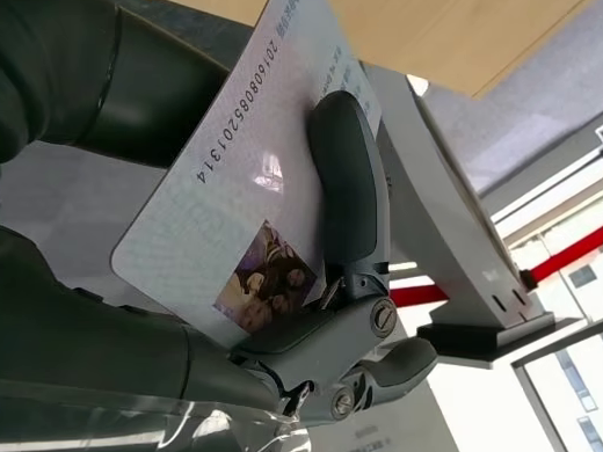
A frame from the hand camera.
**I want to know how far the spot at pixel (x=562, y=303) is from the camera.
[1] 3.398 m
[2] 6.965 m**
1

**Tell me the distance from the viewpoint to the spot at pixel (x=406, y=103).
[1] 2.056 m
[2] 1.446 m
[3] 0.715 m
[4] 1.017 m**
2

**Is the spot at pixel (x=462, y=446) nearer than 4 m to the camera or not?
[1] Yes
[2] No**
1

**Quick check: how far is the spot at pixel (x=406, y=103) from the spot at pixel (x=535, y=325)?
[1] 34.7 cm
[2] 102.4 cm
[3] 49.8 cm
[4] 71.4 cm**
4

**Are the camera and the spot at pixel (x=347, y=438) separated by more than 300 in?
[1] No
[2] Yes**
1

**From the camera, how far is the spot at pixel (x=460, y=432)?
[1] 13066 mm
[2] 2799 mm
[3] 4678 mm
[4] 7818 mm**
2

